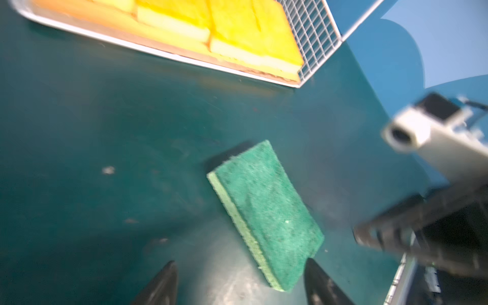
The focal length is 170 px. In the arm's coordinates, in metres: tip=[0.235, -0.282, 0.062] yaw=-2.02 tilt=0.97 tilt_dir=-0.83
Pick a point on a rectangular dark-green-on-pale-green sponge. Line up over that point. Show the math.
Rectangular dark-green-on-pale-green sponge: pixel (278, 229)
Spot straight below the gripper: (211, 251)
Offset right in the image ≈ 0.055 m
Offset up in the image ≈ 0.015 m
Image right, in the arm's axes = (cos(yaw), sin(yaw)) = (cos(-2.02), sin(-2.02)) = (-0.434, -0.901)
Image up, in the arm's axes = (-sin(yaw), cos(yaw)) = (0.901, -0.434)
Move = offset right × image right + offset up × image up = 0.055 × (-0.434, -0.901) + 0.015 × (0.901, -0.434) = (-0.010, -0.056) m
New position = tip + move = (0.235, -0.282) + (-0.010, -0.056) = (0.225, -0.338) m
Distance to move = √((-0.010)² + (-0.056)²) = 0.057 m
Already lined up (within 0.02 m)? 0.057 ≥ 0.02, so no
